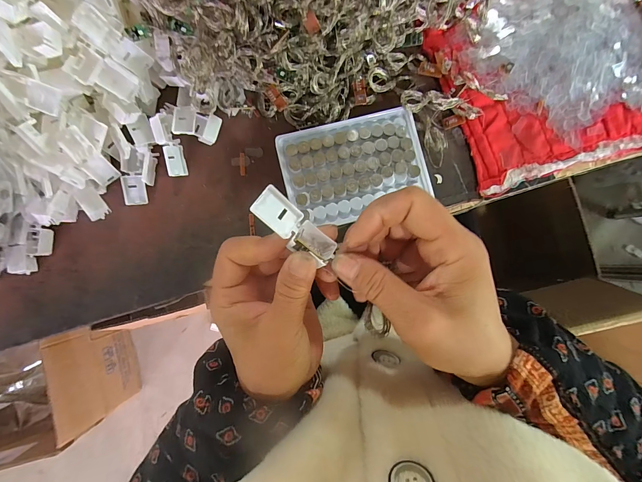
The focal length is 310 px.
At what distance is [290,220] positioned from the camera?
0.182m

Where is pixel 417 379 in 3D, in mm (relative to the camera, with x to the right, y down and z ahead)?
(70, 102, 228)

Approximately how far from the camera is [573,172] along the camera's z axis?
30.7 centimetres

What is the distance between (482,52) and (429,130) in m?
0.094

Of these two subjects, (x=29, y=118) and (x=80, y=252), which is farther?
(x=80, y=252)

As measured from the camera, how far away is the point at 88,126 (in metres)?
0.261

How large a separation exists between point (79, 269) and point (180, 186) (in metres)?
0.123

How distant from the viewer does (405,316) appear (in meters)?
0.168

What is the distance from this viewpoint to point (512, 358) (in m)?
0.181

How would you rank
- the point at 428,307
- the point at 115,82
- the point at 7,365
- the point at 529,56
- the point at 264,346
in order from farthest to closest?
the point at 7,365 → the point at 529,56 → the point at 115,82 → the point at 264,346 → the point at 428,307

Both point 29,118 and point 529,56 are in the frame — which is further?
point 529,56

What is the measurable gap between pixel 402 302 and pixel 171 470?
0.203m

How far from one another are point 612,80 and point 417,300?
0.321 m

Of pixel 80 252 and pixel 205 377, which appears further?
pixel 80 252

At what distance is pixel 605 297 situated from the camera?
600mm

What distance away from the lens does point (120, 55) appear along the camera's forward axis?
245 mm

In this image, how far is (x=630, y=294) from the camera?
0.566 meters

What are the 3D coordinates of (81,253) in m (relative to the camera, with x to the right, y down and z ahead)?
(-0.230, 0.012, 0.300)

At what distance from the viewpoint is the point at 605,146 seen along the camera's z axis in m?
0.302

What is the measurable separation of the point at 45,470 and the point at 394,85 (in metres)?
1.447

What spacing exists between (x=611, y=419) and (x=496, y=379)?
8.7cm

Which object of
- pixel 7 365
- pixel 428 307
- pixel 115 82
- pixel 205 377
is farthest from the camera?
pixel 7 365

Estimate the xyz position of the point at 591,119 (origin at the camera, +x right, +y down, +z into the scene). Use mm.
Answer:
(262, -117, 302)
